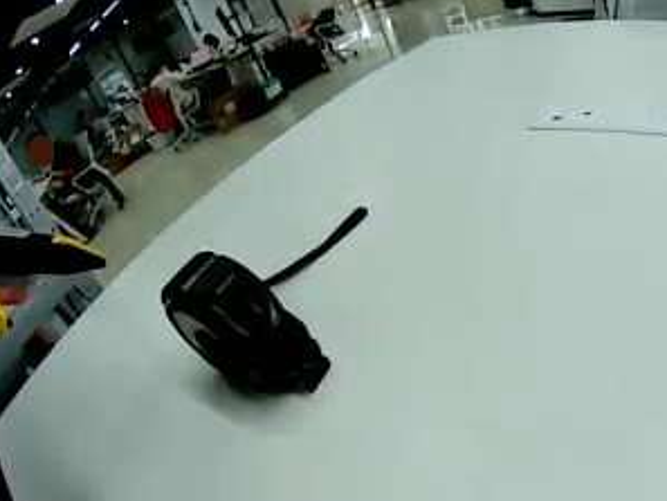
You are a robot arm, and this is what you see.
- What's farther from the viewpoint: the surface at (144, 120) or the surface at (582, 470)?
- the surface at (144, 120)
- Which is farther out, the surface at (654, 387) or the surface at (663, 59)?
- the surface at (663, 59)
- How far does the surface at (272, 156) lie from the point of view of this shot? Measure in m.
- 0.716 metres
- Depth reading at the surface at (162, 14)? Measure in m.
- 5.579 metres
- What's the depth of the surface at (77, 90) in this frame? Measure in m.
- 5.473 metres
